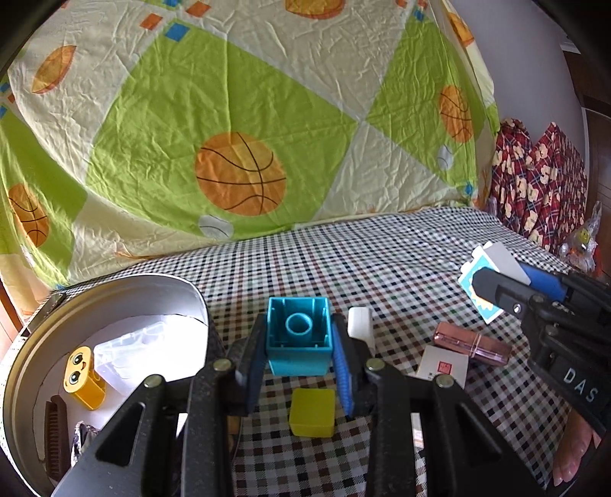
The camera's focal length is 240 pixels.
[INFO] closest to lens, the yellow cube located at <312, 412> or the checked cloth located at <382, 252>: yellow cube
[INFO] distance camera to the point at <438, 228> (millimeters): 414
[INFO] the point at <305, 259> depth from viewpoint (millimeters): 363
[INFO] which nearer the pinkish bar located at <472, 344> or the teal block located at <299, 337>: teal block
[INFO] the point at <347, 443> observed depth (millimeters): 122
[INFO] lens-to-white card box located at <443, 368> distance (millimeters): 136
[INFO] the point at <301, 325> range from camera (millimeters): 117
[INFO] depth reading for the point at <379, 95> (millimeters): 365
